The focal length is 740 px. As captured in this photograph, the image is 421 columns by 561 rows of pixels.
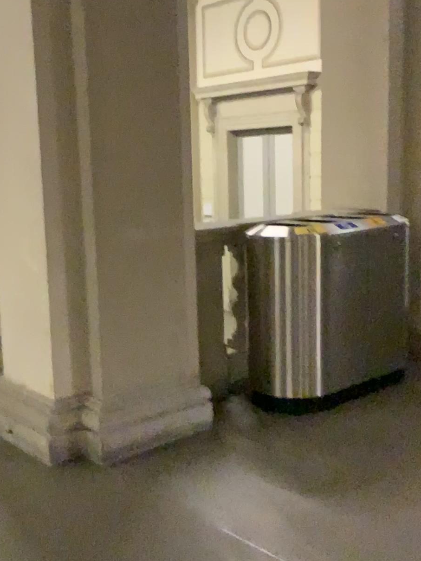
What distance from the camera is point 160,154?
3630mm

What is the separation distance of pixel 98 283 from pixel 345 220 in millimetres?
1500

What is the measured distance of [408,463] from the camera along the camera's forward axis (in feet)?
11.3

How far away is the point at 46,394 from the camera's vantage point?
359 cm

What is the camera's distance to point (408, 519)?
9.60ft

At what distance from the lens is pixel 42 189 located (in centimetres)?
338

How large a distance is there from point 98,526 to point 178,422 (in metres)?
0.93

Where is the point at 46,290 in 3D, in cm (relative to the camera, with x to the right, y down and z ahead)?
(-77, 4, 345)

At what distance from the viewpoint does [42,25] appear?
328cm

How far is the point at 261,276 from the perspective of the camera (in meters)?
4.07

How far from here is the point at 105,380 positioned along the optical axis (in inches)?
139

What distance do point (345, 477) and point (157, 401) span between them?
98 centimetres

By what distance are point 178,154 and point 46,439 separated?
1538mm

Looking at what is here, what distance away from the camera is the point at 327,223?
13.3 ft

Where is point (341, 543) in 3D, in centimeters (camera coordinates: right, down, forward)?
(47, 95, 274)

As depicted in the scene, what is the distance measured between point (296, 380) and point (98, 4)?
7.03 feet

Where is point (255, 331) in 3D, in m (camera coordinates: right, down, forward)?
(0.26, 0.30, 4.36)

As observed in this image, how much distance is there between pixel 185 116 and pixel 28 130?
0.84 meters

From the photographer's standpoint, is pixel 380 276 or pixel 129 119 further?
pixel 380 276
